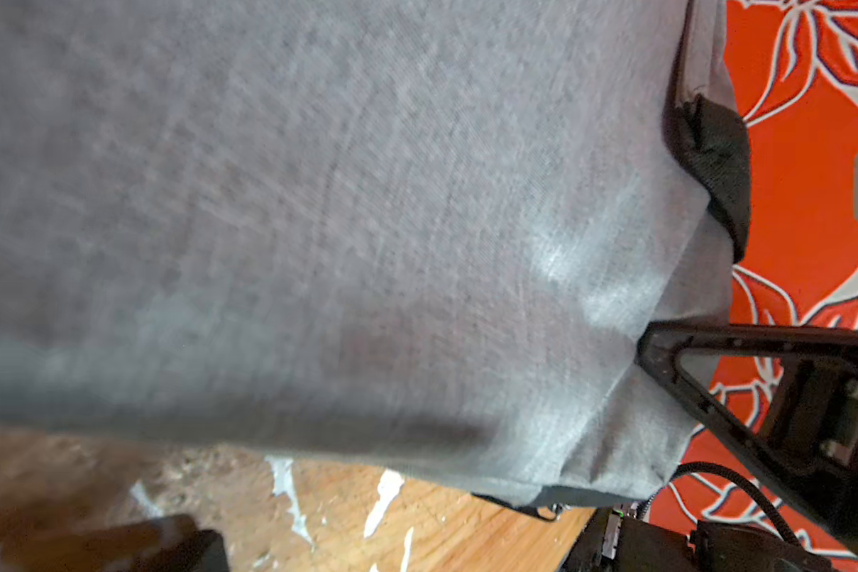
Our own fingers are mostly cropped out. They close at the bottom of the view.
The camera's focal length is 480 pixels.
What would it take, sideways and vertically, for the arm to point at the grey bag fabric near column 204, row 155? Answer in a sentence.
Correction is 1.0 inches to the left and 2.9 inches up.

